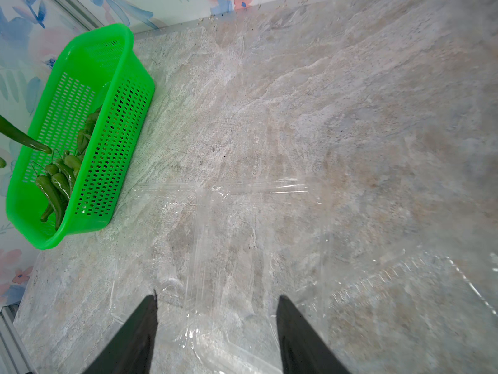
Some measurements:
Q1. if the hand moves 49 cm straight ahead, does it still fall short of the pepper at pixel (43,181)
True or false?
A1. False

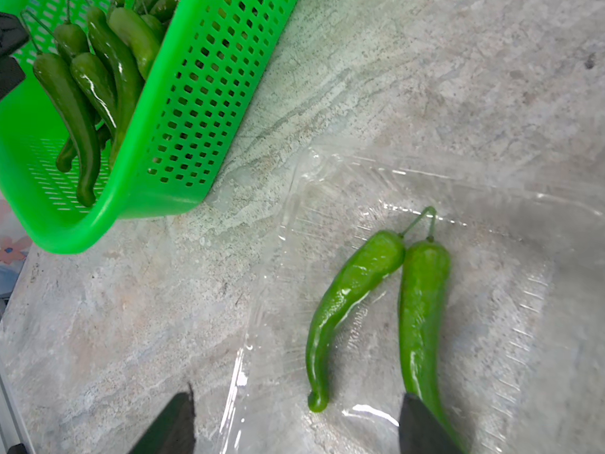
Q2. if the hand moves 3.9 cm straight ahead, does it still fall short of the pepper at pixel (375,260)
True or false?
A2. True

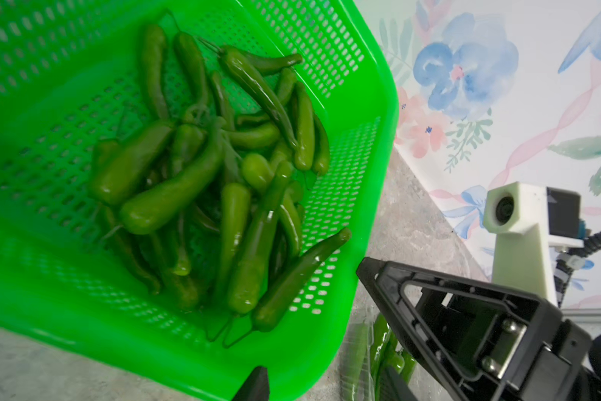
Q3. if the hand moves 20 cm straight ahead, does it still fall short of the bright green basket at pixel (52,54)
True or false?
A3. False

